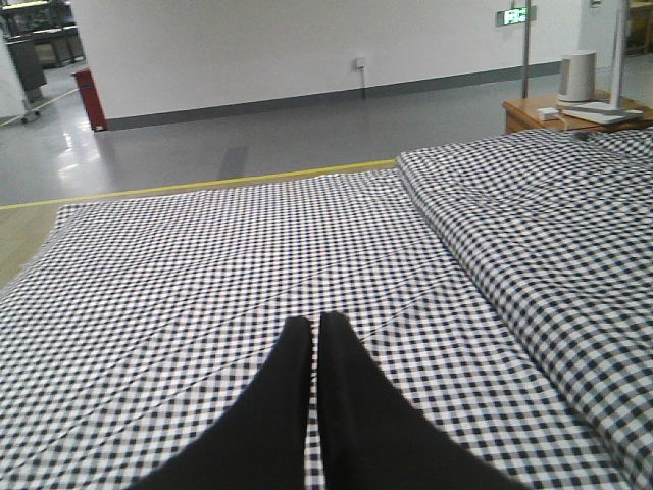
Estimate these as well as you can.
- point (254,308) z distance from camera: 94.7cm.
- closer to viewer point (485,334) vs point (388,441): Point (388,441).
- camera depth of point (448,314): 85.9cm.
